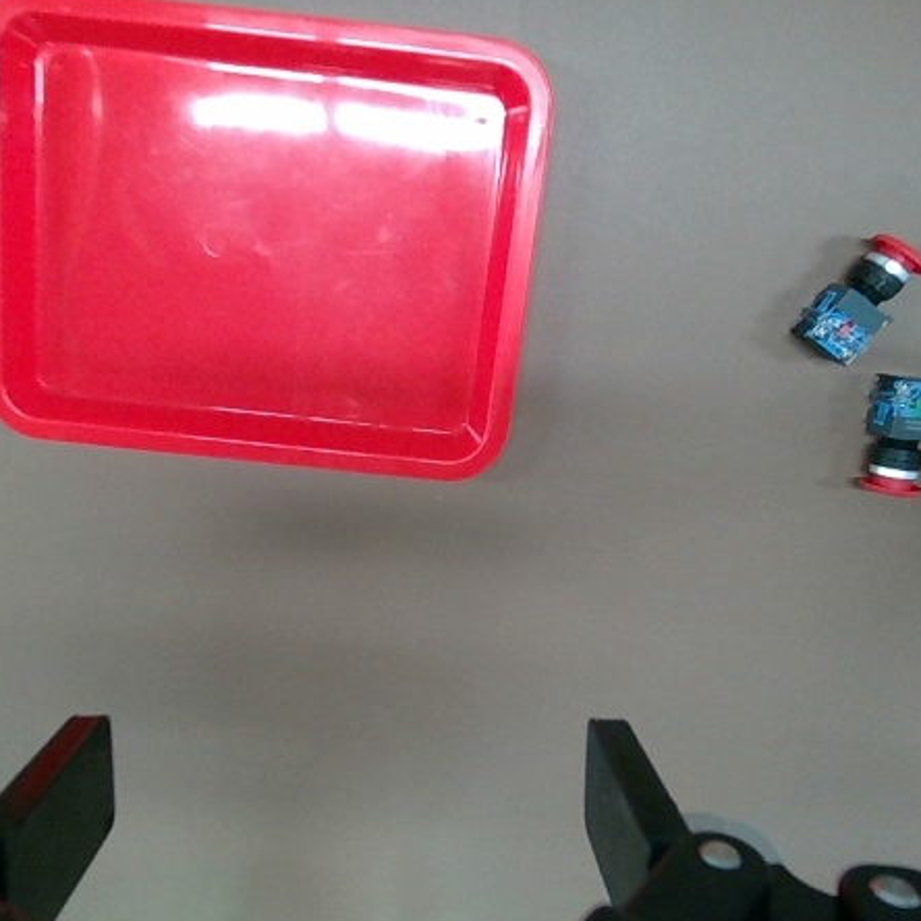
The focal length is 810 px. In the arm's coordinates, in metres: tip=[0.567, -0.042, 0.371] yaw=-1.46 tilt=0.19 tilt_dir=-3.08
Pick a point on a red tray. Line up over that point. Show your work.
Red tray: at (252, 19)
Going straight down, the gripper lands at: (391, 370)
Gap right in the image ≈ -0.074 m
Gap up in the image ≈ 0.206 m
Image right, in the arm's axes = (cos(yaw), sin(yaw)) = (cos(-1.46), sin(-1.46)) = (0.111, -0.994)
Image up, in the arm's axes = (-sin(yaw), cos(yaw)) = (0.994, 0.111)
Move = gap right · image right + gap up · image up = -0.074 · (0.111, -0.994) + 0.206 · (0.994, 0.111) = (0.197, 0.096) m
New position = tip + move = (0.567, -0.042) + (0.197, 0.096) = (0.764, 0.054) m
Distance to move = √(0.197² + 0.096²) = 0.219 m
Lined up already (within 0.02 m)? 0.219 ≥ 0.02, so no
